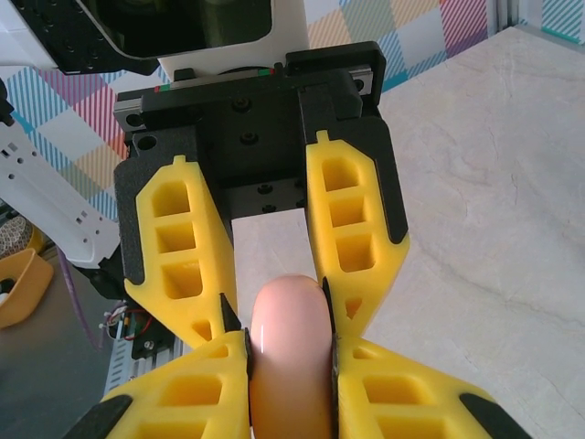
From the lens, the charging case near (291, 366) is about 0.077 m away.
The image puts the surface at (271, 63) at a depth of 0.128 m.
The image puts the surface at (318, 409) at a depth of 0.077 m.
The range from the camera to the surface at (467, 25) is 0.710 m.
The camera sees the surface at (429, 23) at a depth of 0.693 m.
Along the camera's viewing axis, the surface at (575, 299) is 0.334 m out.
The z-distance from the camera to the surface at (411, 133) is 0.588 m.
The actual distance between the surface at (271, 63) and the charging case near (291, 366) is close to 0.102 m.
